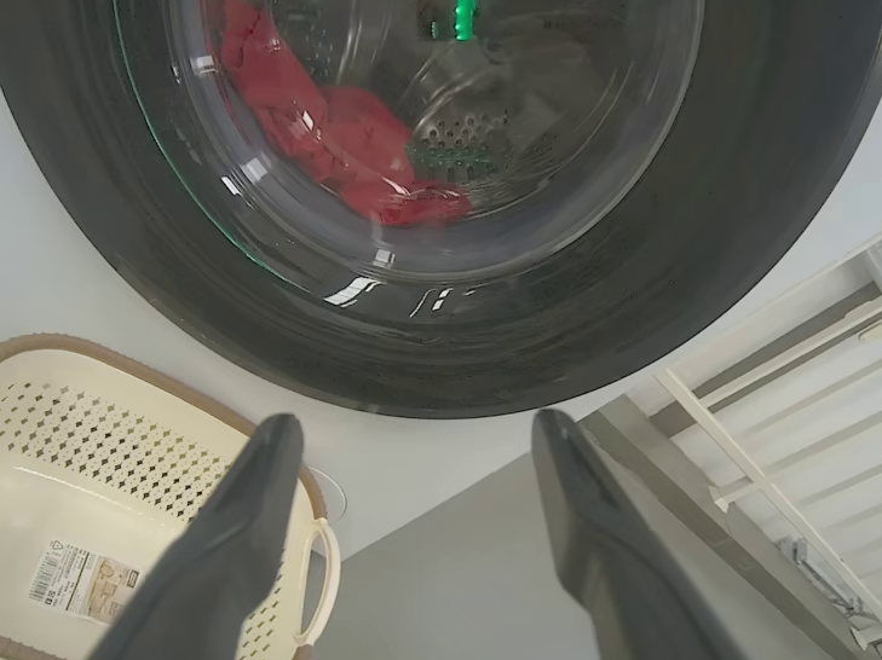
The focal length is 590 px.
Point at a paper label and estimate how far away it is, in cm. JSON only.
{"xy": [85, 584], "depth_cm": 50.0}
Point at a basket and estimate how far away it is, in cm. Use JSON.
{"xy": [63, 457], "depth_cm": 54.2}
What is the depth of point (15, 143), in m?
0.43
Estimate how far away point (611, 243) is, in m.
0.39
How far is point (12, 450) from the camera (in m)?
0.52
